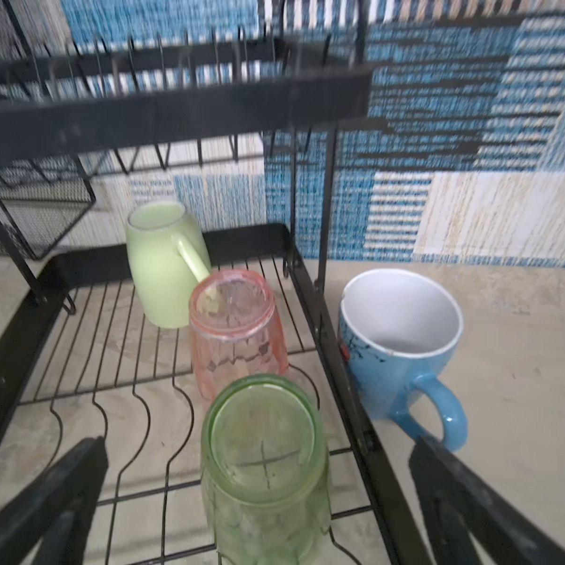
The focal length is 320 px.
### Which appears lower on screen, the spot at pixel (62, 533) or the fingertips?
The spot at pixel (62, 533).

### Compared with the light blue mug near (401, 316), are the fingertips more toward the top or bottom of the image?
Bottom.

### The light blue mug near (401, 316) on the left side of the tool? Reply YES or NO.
NO.

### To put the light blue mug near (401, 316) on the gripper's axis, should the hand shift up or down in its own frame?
down

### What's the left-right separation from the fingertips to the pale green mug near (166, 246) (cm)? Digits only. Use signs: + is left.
+8.4

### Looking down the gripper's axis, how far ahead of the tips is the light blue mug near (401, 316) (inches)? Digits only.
6.5

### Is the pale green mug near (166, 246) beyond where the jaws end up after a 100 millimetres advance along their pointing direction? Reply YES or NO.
YES.

